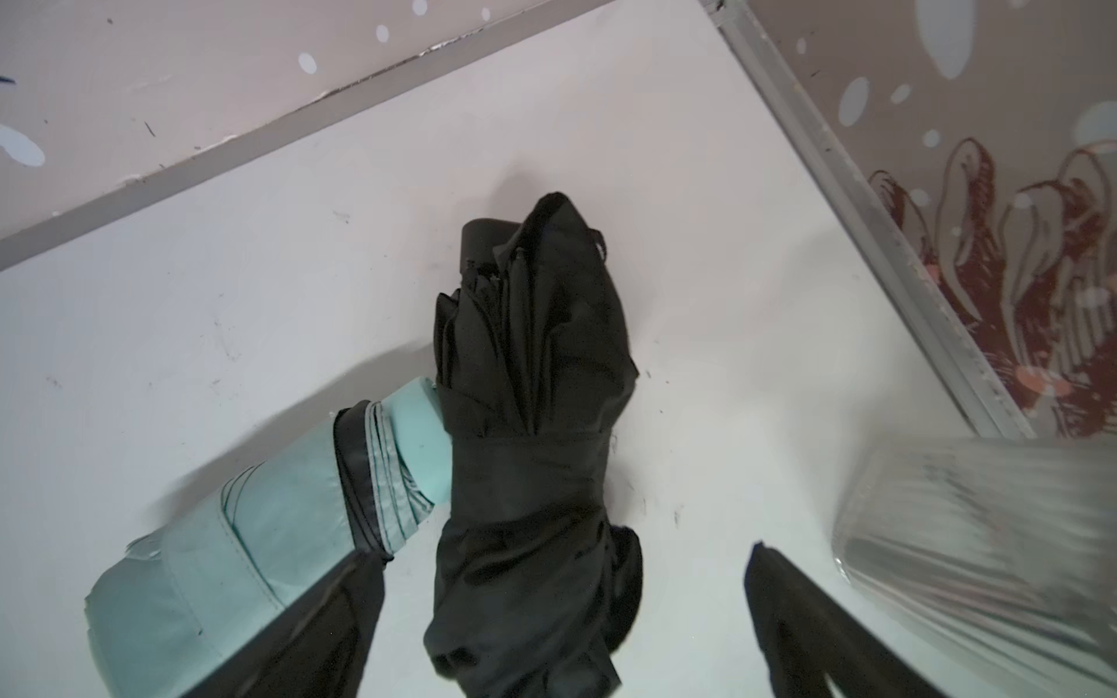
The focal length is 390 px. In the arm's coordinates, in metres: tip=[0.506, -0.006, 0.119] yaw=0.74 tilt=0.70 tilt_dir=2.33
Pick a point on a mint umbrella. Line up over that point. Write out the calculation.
Mint umbrella: pixel (211, 561)
Going straight down, the gripper lands at: (563, 531)
Offset right in the image ~ -0.145 m
Offset up in the image ~ -0.016 m
Image right, in the arm's axes = (cos(yaw), sin(yaw)) = (cos(0.74), sin(0.74)) = (0.738, 0.674)
Image up, in the arm's axes = (-sin(yaw), cos(yaw)) = (-0.674, 0.738)
Move = offset right * image right + offset up * image up = -0.145 * (0.738, 0.674) + (-0.016) * (-0.674, 0.738) = (-0.096, -0.110) m
Target = tip + move = (0.506, -0.006) + (-0.096, -0.110) = (0.410, -0.116) m
Distance to move = sqrt((-0.096)**2 + (-0.110)**2) = 0.146 m
Lined up to begin with (within 0.02 m)? 0.146 >= 0.02, so no
